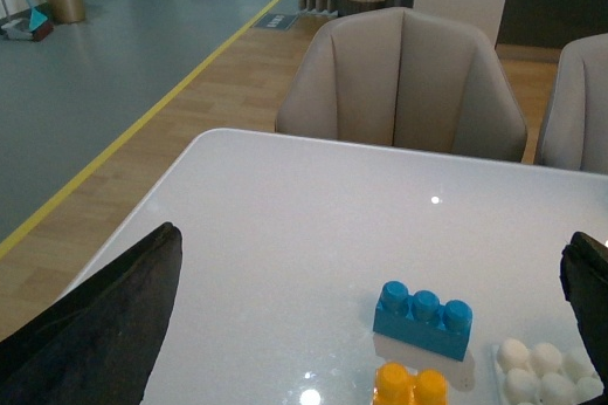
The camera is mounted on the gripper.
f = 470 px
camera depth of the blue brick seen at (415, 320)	0.452 m.
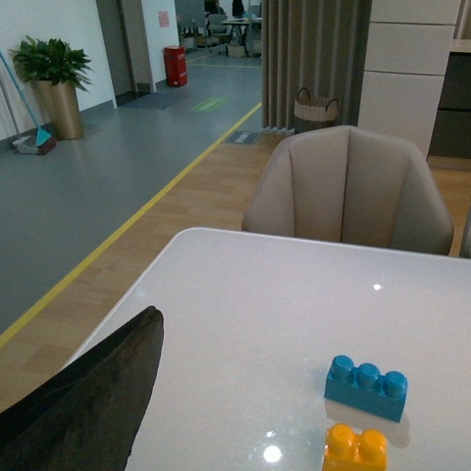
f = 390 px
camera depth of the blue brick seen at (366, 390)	0.449 m.
